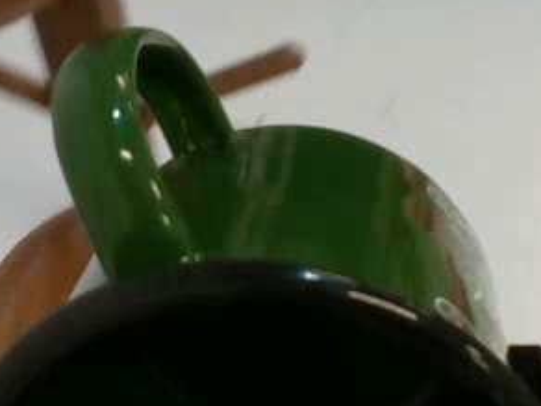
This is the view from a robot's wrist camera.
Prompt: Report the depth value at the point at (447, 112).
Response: 56.1cm

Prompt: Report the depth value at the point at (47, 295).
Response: 47.8cm

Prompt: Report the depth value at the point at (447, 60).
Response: 58.6cm

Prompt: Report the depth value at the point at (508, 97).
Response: 56.4cm

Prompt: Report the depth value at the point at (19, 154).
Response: 56.6cm

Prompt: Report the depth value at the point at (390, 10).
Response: 61.9cm

